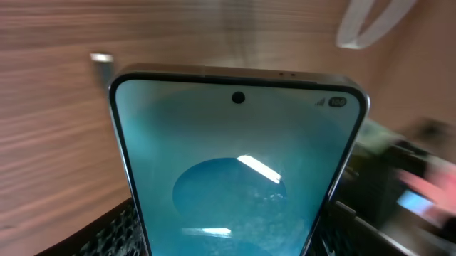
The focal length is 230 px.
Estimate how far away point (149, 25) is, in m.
0.184
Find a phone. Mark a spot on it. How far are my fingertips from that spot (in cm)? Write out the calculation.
Where the fingertips would meet: pixel (226, 210), depth ≈ 9.5 cm
Phone: pixel (236, 135), depth ≈ 6.9 cm
Forward = object depth - fingertip depth = 6.9 - 9.5 = -2.6 cm
Right of the fingertips ≈ 0.3 cm
Down from the fingertips ≈ -3.2 cm
Total distance = √(forward² + right² + down²) = √((-2.6)² + 0.3² + (-3.2)²) = 4.1 cm
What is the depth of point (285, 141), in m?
0.070
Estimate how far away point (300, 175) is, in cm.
7.6
